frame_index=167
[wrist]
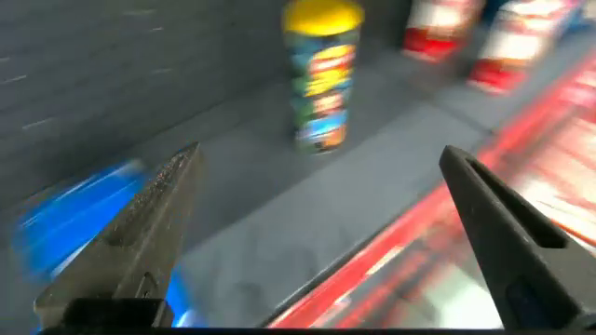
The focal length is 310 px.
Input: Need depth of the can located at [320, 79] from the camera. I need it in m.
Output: about 0.357 metres
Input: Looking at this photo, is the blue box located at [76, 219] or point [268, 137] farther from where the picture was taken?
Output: point [268, 137]
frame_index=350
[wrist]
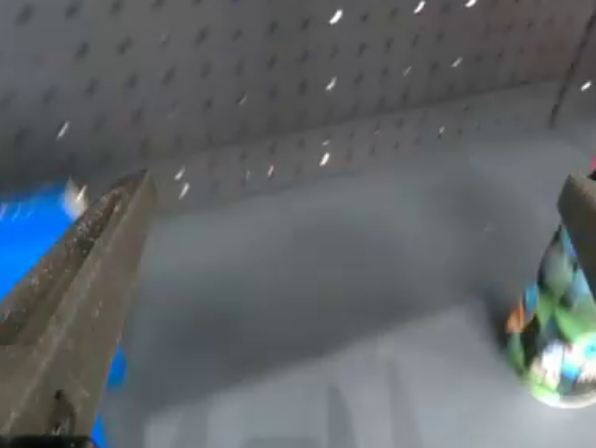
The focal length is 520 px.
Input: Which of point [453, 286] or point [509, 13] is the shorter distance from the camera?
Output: point [453, 286]
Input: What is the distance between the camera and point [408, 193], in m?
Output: about 0.437 metres
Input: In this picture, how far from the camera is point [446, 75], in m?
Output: about 0.445 metres
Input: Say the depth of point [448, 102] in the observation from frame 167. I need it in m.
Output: about 0.529 metres
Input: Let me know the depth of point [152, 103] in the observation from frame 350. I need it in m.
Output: about 0.353 metres
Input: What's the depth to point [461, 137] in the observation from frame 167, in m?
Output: about 0.480 metres
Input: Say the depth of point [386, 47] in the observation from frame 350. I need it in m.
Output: about 0.401 metres
